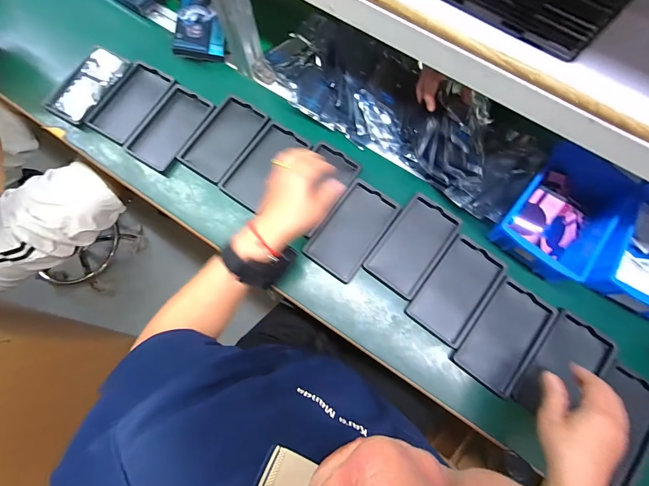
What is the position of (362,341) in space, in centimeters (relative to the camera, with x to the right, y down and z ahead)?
(6.0, 15.4, 49.4)

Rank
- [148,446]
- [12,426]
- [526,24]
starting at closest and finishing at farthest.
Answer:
1. [148,446]
2. [526,24]
3. [12,426]

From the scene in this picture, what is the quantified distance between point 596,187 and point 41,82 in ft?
3.529

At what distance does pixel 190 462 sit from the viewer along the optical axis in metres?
0.178

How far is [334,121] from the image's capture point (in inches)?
22.25

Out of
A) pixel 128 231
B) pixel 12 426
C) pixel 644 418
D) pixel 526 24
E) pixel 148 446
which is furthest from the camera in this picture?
pixel 128 231

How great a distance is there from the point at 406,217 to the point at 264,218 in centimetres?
24.8

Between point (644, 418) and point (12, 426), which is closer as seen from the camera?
point (644, 418)

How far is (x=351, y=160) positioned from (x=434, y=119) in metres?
0.144

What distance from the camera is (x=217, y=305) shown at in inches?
15.79

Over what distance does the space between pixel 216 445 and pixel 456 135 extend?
484 mm

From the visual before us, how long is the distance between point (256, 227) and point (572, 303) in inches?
19.18

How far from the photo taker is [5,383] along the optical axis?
658 mm

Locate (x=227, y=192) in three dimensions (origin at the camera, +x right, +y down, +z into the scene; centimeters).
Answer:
(-16.8, -8.8, 54.9)

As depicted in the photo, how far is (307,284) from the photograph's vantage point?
0.524m

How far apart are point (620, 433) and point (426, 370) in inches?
8.40

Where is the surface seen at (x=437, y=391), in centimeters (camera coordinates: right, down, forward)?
(16.7, 22.1, 46.8)

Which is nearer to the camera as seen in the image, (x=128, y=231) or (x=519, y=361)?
(x=519, y=361)

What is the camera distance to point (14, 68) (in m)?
0.674

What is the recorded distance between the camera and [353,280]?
1.676ft

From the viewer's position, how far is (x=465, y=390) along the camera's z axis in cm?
46.5

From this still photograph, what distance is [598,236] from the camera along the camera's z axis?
1.585ft

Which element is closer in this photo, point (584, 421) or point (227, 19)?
point (584, 421)
